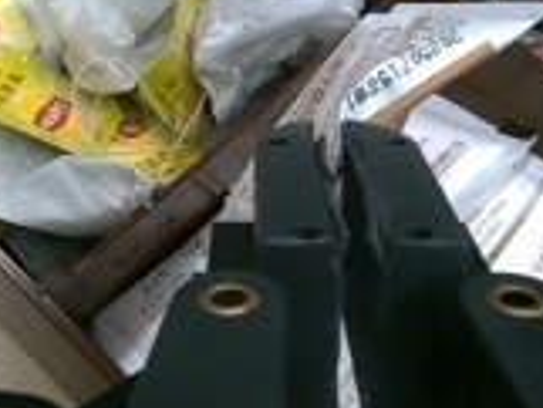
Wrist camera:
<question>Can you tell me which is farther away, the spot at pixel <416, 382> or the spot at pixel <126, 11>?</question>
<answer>the spot at pixel <126, 11></answer>
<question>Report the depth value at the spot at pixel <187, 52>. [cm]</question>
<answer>16.4 centimeters</answer>
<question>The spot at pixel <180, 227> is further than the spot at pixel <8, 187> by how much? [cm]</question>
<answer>2.7 centimeters</answer>
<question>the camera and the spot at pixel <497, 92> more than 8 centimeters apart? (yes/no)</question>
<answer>yes</answer>
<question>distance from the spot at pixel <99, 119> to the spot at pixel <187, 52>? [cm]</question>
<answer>2.5 centimeters</answer>
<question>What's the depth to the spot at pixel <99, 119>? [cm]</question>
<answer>16.4 centimeters</answer>
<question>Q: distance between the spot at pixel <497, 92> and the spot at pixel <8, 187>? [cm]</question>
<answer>12.7 centimeters</answer>
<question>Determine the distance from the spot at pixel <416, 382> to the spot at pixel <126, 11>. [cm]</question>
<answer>10.8 centimeters</answer>
